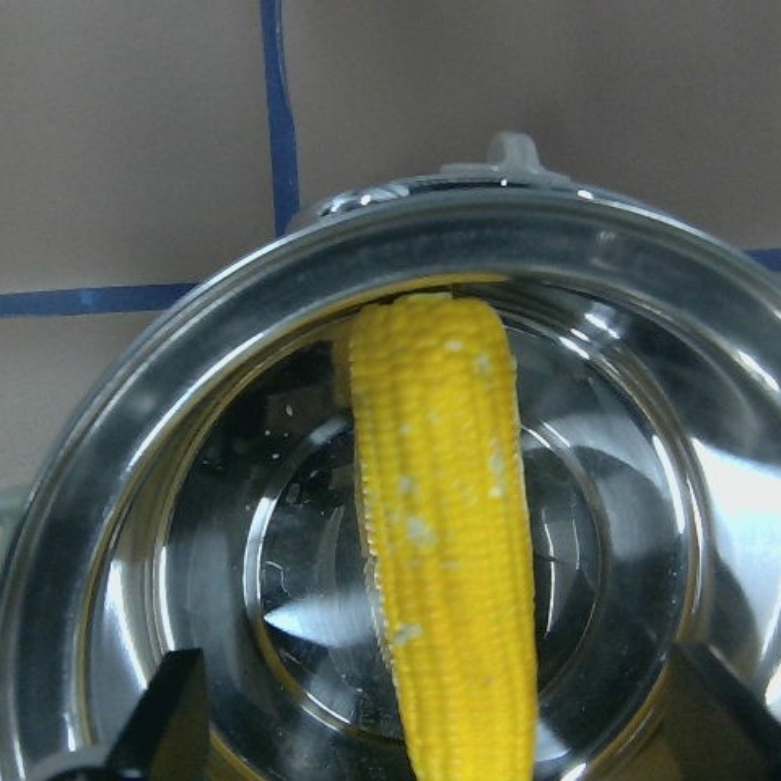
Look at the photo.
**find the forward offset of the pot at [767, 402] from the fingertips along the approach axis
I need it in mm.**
Approx. 62 mm.

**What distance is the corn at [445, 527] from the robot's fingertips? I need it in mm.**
Roughly 65 mm.

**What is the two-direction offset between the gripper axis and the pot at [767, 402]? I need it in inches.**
It's 4.0 in right and 1.9 in up in the gripper's frame.

